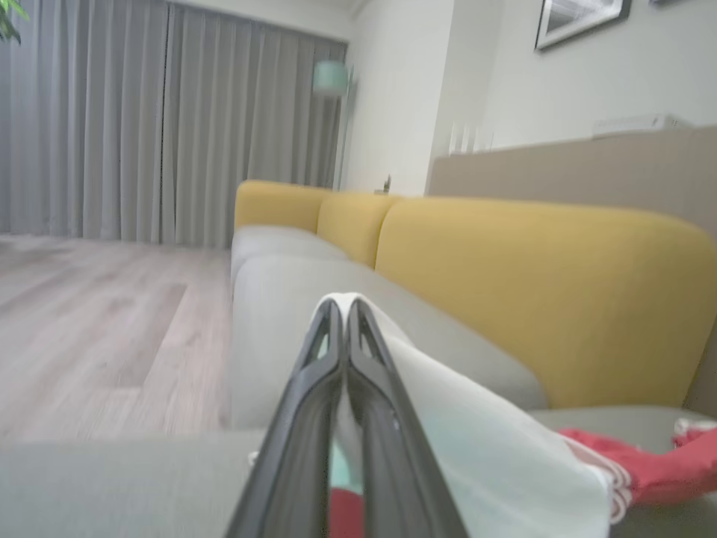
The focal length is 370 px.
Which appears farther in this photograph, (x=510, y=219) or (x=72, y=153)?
(x=72, y=153)

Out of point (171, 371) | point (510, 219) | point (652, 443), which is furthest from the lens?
point (171, 371)

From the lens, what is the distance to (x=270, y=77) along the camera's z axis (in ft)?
10.83

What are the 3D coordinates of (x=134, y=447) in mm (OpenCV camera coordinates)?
(-221, 176, 337)

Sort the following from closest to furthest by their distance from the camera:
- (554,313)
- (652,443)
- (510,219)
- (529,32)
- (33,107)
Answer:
(652,443) < (554,313) < (510,219) < (529,32) < (33,107)

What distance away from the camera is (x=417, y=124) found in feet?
6.69

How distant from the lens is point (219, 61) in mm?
3133

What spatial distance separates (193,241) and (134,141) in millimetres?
962

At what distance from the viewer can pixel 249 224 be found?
269.4 centimetres

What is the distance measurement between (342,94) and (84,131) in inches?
84.59

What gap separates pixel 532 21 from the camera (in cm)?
164.6

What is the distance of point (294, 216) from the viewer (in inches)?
107.63

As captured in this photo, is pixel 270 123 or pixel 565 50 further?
pixel 270 123

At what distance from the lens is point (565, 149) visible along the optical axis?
3.703 ft

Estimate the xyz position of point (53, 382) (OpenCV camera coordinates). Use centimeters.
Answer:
(-89.5, 33.1, 99.0)

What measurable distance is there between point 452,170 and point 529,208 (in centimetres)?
84.1

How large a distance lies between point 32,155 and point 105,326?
242.6cm

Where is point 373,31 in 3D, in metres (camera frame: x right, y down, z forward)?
(0.109, -1.844, 2.865)

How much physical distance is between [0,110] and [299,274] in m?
3.27

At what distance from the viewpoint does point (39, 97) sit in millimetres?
2731

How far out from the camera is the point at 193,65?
10.068 ft

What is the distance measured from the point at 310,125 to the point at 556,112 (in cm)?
247.8

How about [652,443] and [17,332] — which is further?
[17,332]
